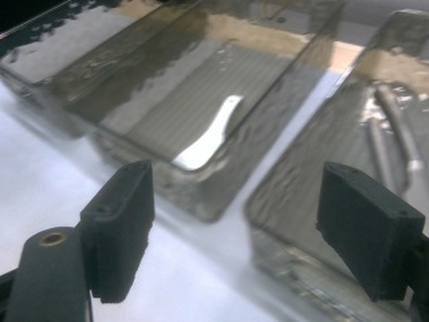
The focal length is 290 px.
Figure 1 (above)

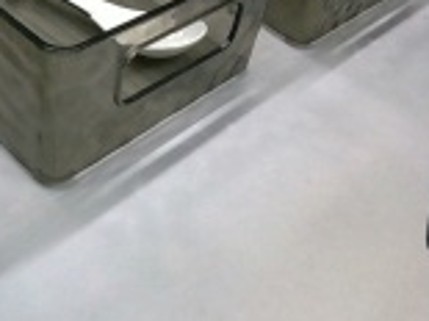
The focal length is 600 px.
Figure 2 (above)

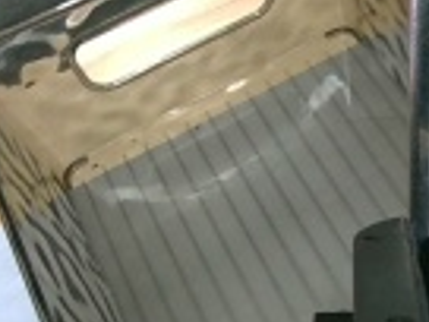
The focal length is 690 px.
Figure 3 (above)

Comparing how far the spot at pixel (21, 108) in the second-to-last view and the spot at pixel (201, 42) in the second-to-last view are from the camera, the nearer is the spot at pixel (21, 108) in the second-to-last view.
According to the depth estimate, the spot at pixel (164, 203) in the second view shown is 269 mm from the camera.
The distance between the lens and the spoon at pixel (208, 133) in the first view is 290 mm.
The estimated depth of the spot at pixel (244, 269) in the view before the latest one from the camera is 255 mm.
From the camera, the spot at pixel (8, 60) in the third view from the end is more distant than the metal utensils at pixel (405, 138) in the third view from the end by 99 mm.
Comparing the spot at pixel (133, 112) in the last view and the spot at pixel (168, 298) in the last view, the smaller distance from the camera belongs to the spot at pixel (168, 298) in the last view.
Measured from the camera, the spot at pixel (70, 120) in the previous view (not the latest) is 238 mm away.
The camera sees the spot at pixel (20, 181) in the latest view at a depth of 264 mm.
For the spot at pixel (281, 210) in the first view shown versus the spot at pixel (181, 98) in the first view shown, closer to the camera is the spot at pixel (281, 210) in the first view shown.
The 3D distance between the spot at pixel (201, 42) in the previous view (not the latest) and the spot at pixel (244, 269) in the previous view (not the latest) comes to 149 mm.
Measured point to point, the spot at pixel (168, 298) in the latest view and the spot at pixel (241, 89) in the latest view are 103 mm apart.
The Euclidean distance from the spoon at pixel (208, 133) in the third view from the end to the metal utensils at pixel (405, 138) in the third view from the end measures 183 mm.
